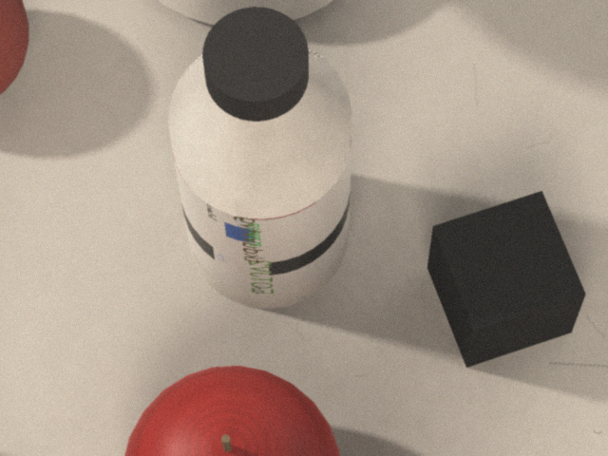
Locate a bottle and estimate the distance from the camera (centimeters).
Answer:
(263, 161), 55.9 centimeters

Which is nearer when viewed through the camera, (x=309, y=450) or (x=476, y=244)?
(x=309, y=450)

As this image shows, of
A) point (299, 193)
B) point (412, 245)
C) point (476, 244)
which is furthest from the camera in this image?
point (412, 245)

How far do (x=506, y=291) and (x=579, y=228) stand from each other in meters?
0.061

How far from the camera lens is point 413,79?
2.256 ft

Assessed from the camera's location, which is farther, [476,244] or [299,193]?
[476,244]

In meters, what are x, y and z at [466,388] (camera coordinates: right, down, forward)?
(0.055, 0.054, 0.644)

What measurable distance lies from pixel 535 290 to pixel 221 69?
0.461 feet

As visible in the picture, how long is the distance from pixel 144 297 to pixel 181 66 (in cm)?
8.9

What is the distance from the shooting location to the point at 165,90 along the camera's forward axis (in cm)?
68.7

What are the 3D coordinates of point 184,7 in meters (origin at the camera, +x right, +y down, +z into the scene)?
(-0.043, -0.079, 0.687)

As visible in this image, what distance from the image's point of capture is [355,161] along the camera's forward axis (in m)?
0.676

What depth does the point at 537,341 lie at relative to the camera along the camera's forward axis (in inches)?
25.45

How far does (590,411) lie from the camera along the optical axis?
0.640 meters

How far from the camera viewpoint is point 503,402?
64.2cm

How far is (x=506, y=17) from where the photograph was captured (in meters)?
0.697

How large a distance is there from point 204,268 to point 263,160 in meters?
0.097

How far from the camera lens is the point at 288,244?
0.603 metres
